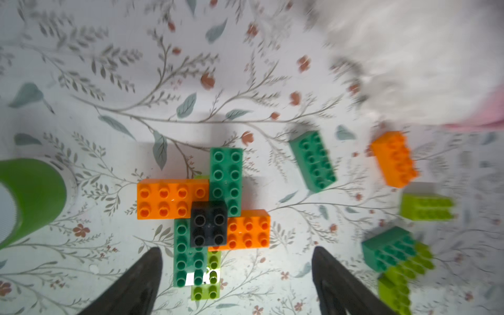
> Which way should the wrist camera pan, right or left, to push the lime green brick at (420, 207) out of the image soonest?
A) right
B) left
B)
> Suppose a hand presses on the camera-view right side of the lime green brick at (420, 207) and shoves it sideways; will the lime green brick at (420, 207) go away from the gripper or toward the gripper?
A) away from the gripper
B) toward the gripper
B)
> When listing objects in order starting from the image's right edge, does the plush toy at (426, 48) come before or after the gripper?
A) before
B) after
A)
